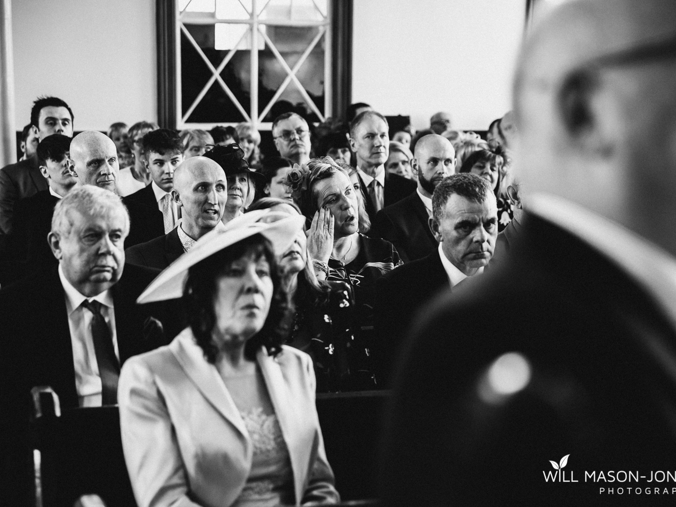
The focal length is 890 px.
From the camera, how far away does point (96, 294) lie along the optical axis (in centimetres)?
329

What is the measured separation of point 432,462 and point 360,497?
2143 millimetres

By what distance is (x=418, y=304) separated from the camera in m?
3.60

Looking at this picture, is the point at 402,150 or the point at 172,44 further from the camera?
the point at 172,44

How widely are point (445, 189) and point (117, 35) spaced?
8.77 meters

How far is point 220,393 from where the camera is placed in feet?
7.45

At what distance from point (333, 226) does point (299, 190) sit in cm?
52

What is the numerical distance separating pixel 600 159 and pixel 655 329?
15 centimetres

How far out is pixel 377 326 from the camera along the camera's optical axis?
3624 millimetres

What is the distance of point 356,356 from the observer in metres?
3.76

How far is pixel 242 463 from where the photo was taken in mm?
2227

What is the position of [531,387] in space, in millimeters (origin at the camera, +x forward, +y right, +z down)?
(691, 150, 104)

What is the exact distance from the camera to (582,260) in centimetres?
75

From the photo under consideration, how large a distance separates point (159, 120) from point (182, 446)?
997cm

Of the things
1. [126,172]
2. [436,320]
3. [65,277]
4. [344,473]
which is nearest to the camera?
[436,320]

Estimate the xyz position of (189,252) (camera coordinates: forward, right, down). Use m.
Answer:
(2.43, -0.40, 0.00)

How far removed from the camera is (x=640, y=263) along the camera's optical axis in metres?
0.73

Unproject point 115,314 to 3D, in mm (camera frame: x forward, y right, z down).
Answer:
(3250, -815, 224)

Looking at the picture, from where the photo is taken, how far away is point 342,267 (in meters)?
4.38

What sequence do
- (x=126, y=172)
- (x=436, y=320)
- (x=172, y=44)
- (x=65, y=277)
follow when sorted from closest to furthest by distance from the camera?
(x=436, y=320), (x=65, y=277), (x=126, y=172), (x=172, y=44)

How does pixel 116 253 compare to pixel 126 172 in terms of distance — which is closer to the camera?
pixel 116 253

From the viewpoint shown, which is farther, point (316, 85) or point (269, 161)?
point (316, 85)

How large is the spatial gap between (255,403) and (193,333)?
253 mm
